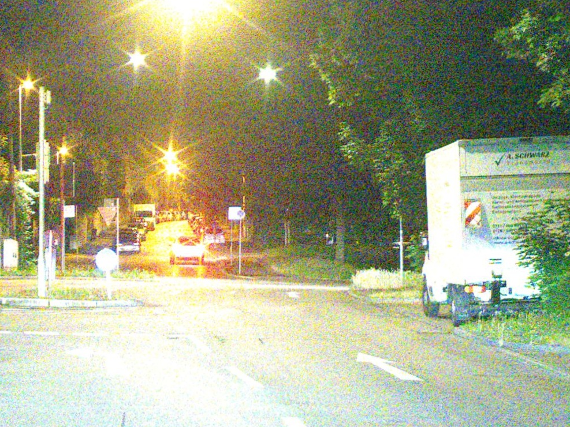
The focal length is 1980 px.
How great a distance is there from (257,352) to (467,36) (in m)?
19.0

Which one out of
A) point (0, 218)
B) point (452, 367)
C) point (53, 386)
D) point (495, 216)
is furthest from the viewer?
point (0, 218)

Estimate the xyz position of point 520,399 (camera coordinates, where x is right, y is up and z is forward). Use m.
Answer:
(2.24, -1.76, 18.96)

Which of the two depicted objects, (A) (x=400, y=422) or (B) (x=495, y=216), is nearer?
(A) (x=400, y=422)

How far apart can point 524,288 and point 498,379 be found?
12.0m

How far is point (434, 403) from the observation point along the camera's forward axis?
1815cm

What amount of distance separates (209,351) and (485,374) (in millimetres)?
4257

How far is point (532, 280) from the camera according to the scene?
31.6 m

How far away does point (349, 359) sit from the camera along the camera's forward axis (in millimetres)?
24593

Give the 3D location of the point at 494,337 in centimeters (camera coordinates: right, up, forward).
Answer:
(301, -177, 2858)

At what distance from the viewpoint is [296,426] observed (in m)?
15.8

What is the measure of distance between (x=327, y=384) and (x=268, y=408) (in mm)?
2945

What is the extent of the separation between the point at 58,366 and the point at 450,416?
20.3ft

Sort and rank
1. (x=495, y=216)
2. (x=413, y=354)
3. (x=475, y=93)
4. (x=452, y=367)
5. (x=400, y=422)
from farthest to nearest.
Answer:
1. (x=475, y=93)
2. (x=495, y=216)
3. (x=413, y=354)
4. (x=452, y=367)
5. (x=400, y=422)

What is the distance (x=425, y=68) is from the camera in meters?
42.1

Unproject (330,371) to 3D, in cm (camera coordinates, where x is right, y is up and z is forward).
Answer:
(52, -178, 2245)

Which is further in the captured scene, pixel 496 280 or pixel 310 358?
pixel 496 280

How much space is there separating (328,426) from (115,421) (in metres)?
1.72

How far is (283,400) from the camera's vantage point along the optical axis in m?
18.2

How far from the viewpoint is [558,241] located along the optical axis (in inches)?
1150

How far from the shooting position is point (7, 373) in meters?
20.7

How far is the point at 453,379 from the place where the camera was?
21527 millimetres

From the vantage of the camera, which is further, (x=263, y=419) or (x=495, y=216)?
(x=495, y=216)
